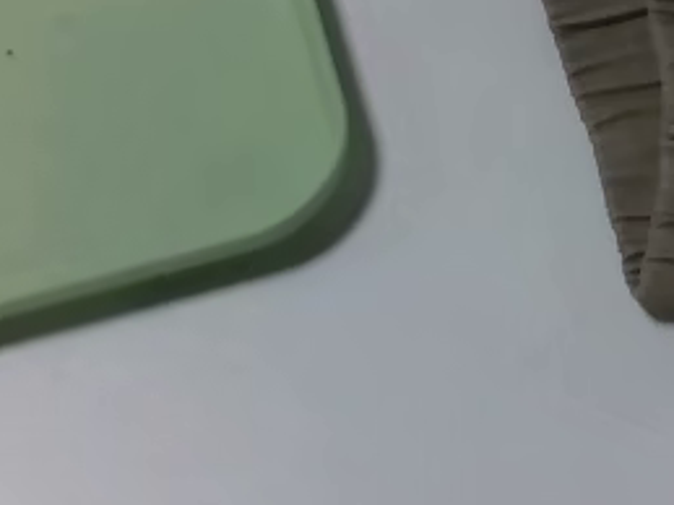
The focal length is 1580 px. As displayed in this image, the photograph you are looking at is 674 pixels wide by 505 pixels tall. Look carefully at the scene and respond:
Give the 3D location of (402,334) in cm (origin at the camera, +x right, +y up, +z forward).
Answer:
(1.6, -2.0, 39.5)

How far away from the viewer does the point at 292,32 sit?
44.5 cm

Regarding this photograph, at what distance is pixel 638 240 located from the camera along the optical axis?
0.391 metres

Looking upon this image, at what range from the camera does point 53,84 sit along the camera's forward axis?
44.6cm

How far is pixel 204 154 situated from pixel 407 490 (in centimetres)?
11.1

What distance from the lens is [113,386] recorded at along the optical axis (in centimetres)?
39.9

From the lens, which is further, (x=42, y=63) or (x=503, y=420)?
(x=42, y=63)

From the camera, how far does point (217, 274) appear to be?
41.0 centimetres

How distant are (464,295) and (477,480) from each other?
0.049m

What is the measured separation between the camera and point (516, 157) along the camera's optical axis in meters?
0.416

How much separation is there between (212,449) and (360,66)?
116mm

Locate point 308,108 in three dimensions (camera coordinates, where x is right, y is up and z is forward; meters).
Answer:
(-0.008, 0.039, 0.431)

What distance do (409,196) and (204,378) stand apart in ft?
0.232

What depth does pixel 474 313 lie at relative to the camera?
0.395 meters

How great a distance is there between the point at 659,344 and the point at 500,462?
4.9cm

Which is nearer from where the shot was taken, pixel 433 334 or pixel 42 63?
pixel 433 334

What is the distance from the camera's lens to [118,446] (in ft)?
1.282

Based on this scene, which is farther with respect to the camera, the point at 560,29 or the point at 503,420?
the point at 560,29

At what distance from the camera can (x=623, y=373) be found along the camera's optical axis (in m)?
0.381

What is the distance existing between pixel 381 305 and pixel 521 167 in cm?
5.4

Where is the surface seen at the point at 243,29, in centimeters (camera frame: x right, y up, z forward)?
(-2.6, 6.3, 44.7)
